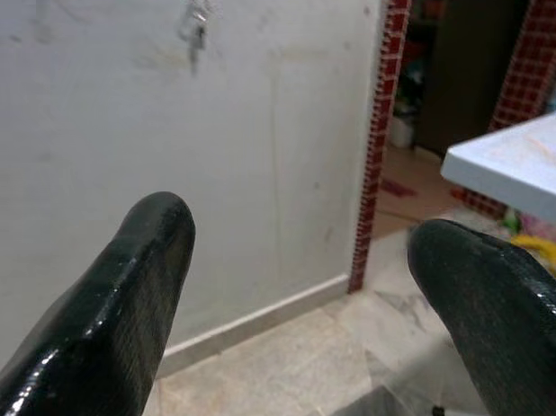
(1) What distance is the spot at pixel 277,340 from the camera at? Answer in centimetres. A rough figure will do.
Solution: 111 cm
(2) Kindly provide the distance between the spot at pixel 163,390 and the spot at pixel 271,230. Answer in centimetres. A rough figure will do.
Solution: 51 cm
(3) Next: the spot at pixel 129,52 or the spot at pixel 292,311, which is closer to the camera?
Solution: the spot at pixel 129,52
(4) Please tell me the depth of the spot at pixel 163,390 as seen from the camera. Answer in centimetres. A rough figure will do.
Solution: 97 cm
